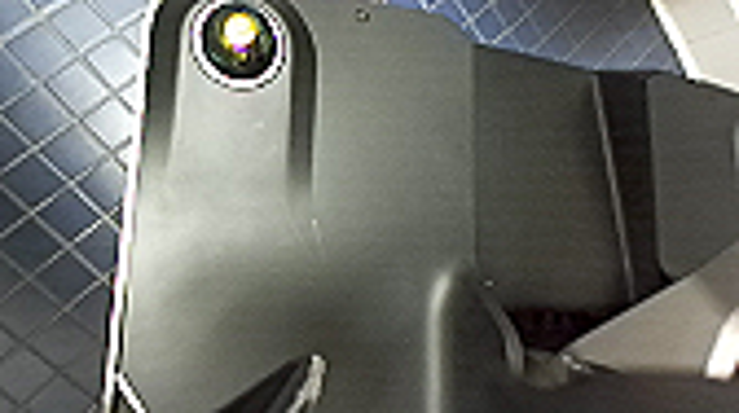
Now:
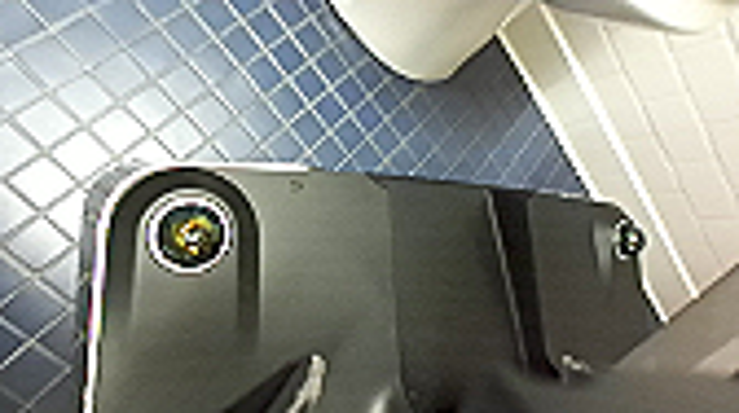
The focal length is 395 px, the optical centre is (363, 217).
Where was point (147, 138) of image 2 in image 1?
hidden
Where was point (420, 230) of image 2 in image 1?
[505, 106]
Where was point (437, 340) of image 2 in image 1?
[520, 230]
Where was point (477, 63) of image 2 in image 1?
out of view
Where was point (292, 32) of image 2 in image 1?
out of view
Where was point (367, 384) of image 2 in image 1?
[434, 251]
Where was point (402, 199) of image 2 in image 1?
[486, 70]
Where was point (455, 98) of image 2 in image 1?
[551, 3]
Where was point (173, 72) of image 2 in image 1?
out of view
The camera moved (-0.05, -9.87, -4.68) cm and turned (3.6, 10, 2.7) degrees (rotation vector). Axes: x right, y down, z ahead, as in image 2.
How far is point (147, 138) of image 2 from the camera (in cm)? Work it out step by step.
Match in image 1: hidden, so can't triangulate
Estimated depth ≈ 52.4 cm
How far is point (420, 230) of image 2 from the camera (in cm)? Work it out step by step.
Match in image 1: (505, 106)
Lens distortion: small
Without the rotation = (505, 106) rotated by (-3.6, -10, -2.7) degrees = (425, 132)
Parallax in y = 132 − 230 = -98 px
Pixels from centre = 132 − 217 = -85 px
Depth = (focal length × move down − pixels from centre × move ahead) / parallax = (395 × (-9.87) − (-85) × (-4.68)) / (-98) = (-3898.65 − 397.8) / (-98) = -4296.45 / (-98) = 43.8 cm
